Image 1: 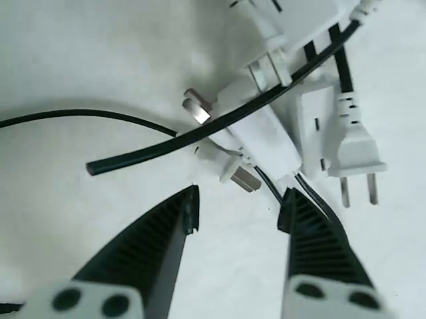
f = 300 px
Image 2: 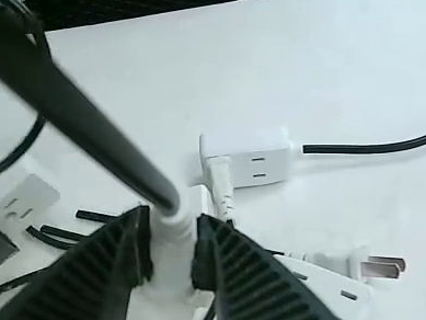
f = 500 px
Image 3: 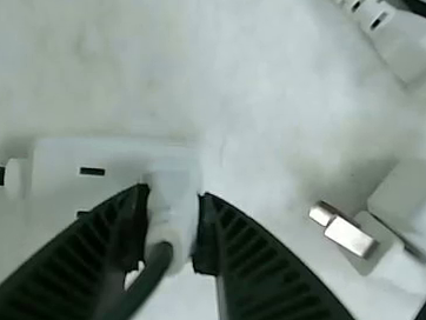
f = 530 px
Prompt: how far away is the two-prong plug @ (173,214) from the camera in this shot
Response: ~12.2 centimetres.

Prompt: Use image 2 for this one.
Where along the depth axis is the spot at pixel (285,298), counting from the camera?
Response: ~9.9 centimetres.

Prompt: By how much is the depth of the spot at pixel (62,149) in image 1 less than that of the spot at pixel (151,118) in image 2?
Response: 17.6 centimetres.

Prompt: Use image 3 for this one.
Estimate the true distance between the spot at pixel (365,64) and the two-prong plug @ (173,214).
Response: ~7.7 centimetres.

